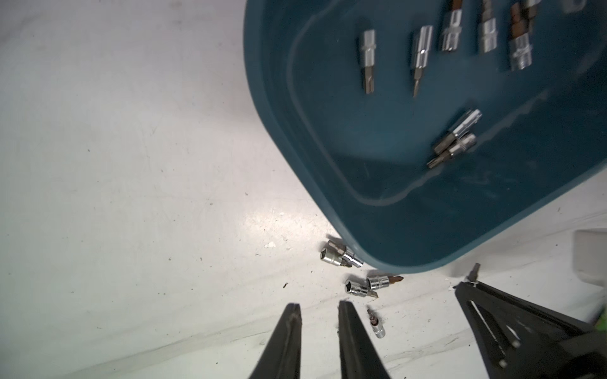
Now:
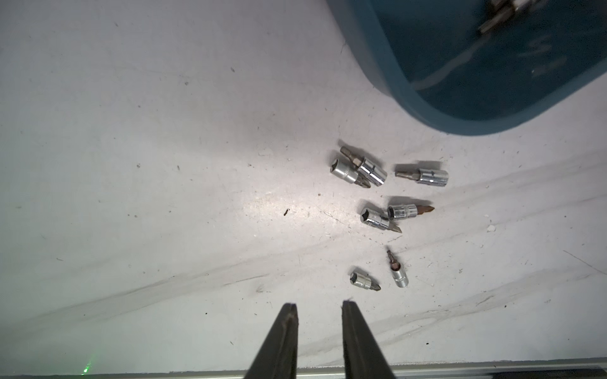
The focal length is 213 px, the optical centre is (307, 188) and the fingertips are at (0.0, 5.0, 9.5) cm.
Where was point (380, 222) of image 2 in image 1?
[360, 291]
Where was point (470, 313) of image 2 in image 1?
[440, 352]
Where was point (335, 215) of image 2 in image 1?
[324, 285]
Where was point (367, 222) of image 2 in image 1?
[350, 292]
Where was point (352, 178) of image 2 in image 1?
[338, 263]
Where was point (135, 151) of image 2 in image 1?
[168, 249]
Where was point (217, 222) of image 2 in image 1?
[229, 294]
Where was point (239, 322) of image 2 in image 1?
[244, 368]
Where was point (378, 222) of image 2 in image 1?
[359, 291]
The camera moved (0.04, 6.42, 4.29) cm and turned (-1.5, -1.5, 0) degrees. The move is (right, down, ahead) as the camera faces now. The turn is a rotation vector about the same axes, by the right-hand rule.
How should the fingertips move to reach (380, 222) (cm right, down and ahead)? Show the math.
Same point in image 1: (360, 291)
Lens distortion: small, but non-square pixels can throw off triangulation
Estimated depth ≈ 16.7 cm
Right of the camera ≈ 5.7 cm
Down from the camera ≈ 2.5 cm
From the fingertips = (right, down, depth) - fingertips = (5.7, 2.5, 16.7) - (0.0, 5.0, 9.5) = (5.7, -2.5, 7.2) cm
Would the fingertips close on that exact spot? no
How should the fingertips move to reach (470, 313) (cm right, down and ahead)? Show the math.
Same point in image 1: (440, 352)
Lens distortion: small, but non-square pixels can throw off triangulation
Estimated depth ≈ 23.9 cm
Right of the camera ≈ 18.3 cm
Down from the camera ≈ 13.2 cm
From the fingertips = (right, down, depth) - fingertips = (18.3, 13.2, 23.9) - (0.0, 5.0, 9.5) = (18.3, 8.2, 14.4) cm
Would the fingertips close on that exact spot? no
